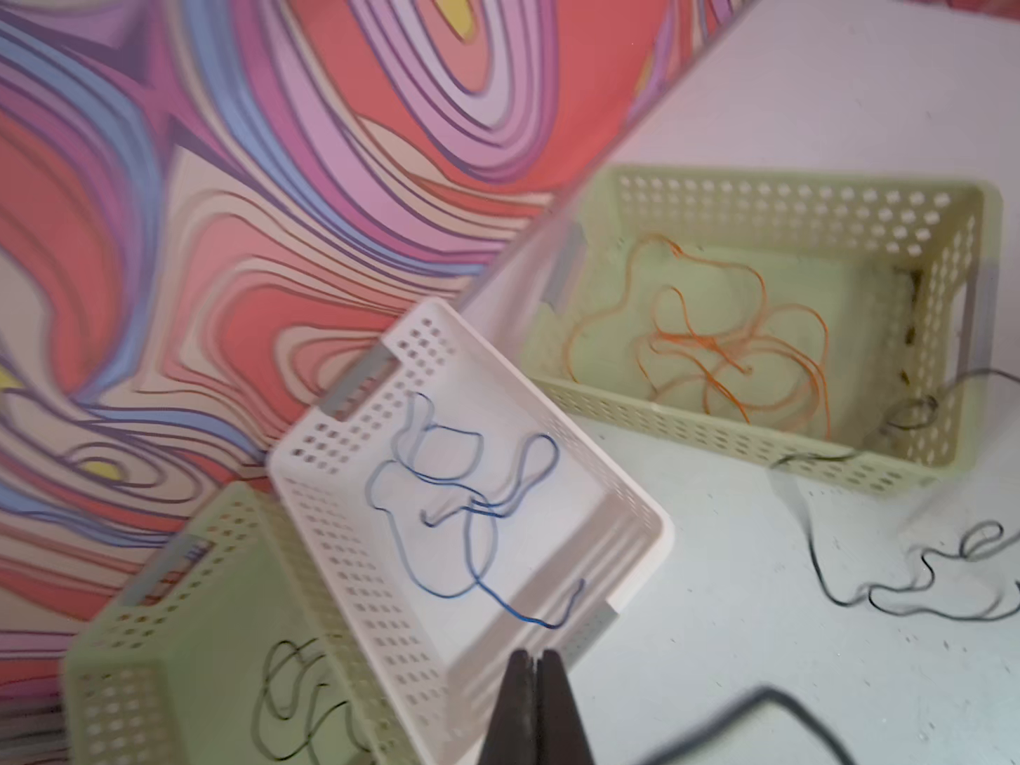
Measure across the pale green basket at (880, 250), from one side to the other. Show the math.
Physical span ≈ 21.8 cm
Opposite edges: (746, 459), (770, 171)
Apparent span = √((770 − 746)² + (459 − 171)²) = 289 px
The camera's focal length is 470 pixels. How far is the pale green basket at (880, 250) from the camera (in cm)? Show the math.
Depth = focal length × physical span ÷ apparent span = 470 × 21.8 ÷ 289 = 35.5 cm
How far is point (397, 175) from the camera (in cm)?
44.7
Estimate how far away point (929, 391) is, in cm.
32.0
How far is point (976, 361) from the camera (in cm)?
28.3
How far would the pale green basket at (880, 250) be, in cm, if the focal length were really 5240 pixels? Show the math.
Depth = focal length × physical span ÷ apparent span = 5240 × 21.8 ÷ 289 = 395.3 cm
